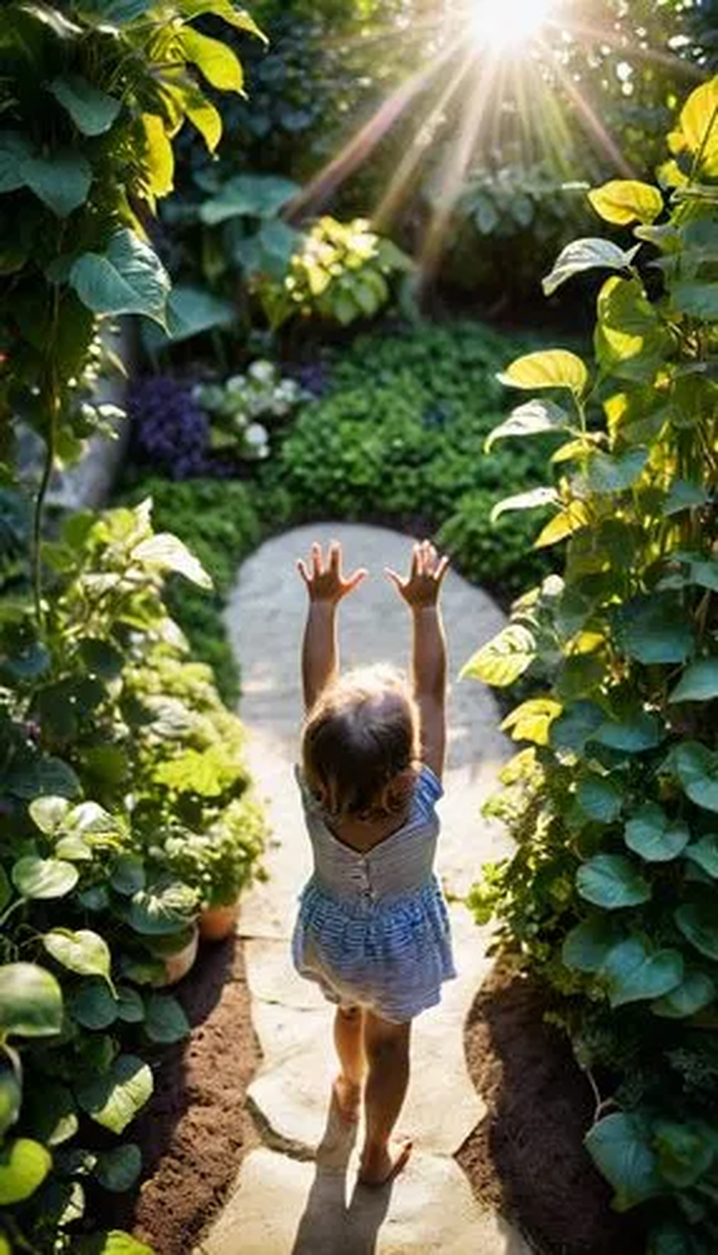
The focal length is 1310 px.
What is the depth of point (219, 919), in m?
3.05
